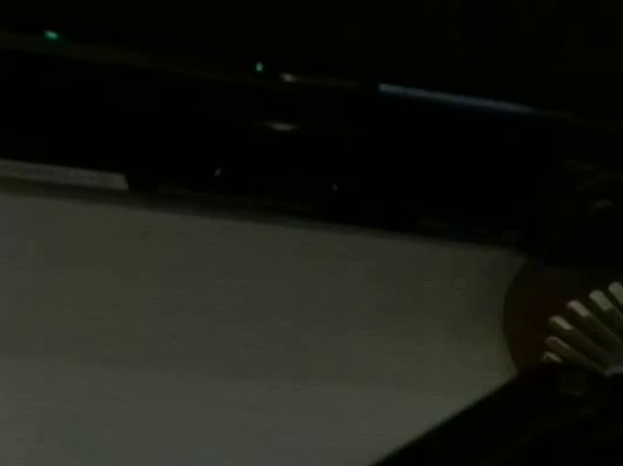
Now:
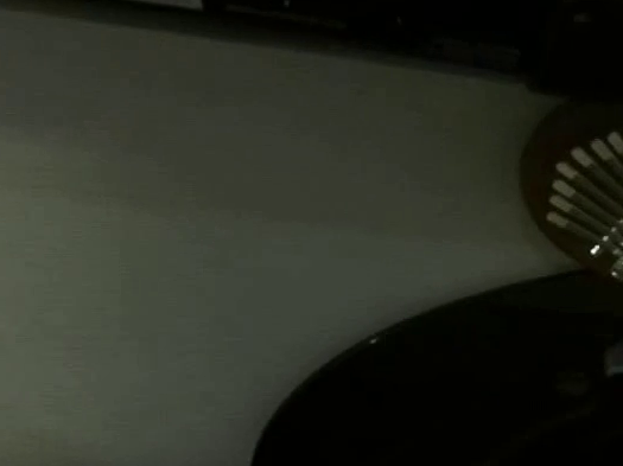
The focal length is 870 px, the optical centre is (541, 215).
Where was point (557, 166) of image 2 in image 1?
[551, 320]
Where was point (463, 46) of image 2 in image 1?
[454, 228]
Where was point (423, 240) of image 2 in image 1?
[390, 392]
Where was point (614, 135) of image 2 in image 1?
[615, 285]
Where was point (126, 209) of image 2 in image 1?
[37, 366]
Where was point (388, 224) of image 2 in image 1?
[350, 376]
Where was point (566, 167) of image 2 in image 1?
[561, 320]
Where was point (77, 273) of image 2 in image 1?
out of view
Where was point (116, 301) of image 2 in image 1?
out of view
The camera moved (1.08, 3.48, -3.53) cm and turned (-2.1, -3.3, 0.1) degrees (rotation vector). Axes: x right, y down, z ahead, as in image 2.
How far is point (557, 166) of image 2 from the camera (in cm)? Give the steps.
Match in image 1: (551, 320)
Lens distortion: small
With the camera's turn undone = (551, 320) rotated by (2.1, 3.3, -0.1) degrees = (601, 288)
Disparity in y = 288 - 166 = 122 px
Pixels from centre = 288 - 215 = 73 px
Depth = (focal length * move down - pixels from centre * move ahead) / disparity = (870 * 3.48 - 73 * (-3.53)) / 122 = (3027.6 - (-257.69)) / 122 = 3285.29 / 122 = 26.9 cm
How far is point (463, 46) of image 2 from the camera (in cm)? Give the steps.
Match in image 1: (454, 228)
Lens distortion: small
With the camera's turn undone = (454, 228) rotated by (2.1, 3.3, -0.1) degrees = (504, 196)
Disparity in y = 196 - 46 = 150 px
Pixels from centre = 196 - 215 = -19 px
Depth = (focal length * move down - pixels from centre * move ahead) / disparity = (870 * 3.48 - (-19) * (-3.53)) / 150 = (3027.6 - 67.07) / 150 = 2960.53 / 150 = 19.7 cm
